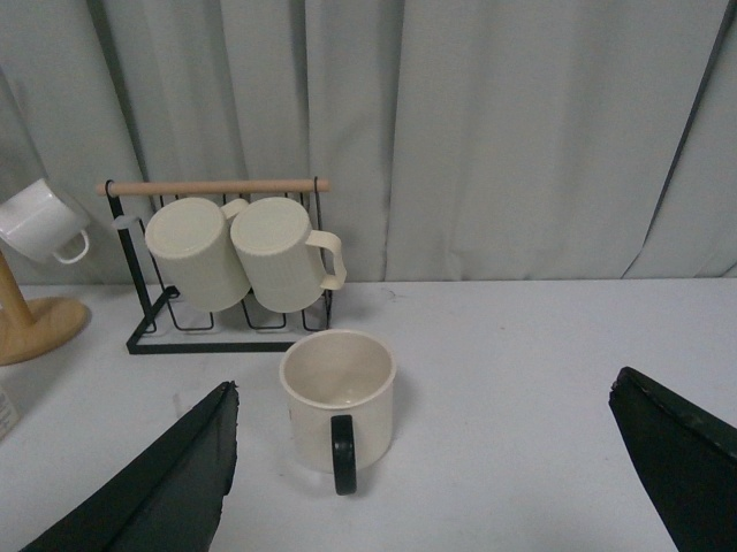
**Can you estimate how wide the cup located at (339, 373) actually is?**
8.1 cm.

